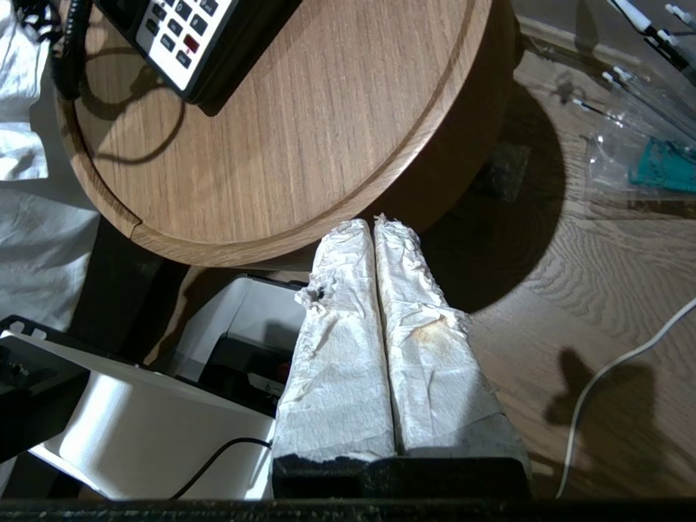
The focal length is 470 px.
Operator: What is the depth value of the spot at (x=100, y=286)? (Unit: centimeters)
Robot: 85.1
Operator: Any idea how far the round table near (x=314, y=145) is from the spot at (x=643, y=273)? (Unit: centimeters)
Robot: 67.0
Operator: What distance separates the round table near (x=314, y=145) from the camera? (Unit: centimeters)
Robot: 33.5
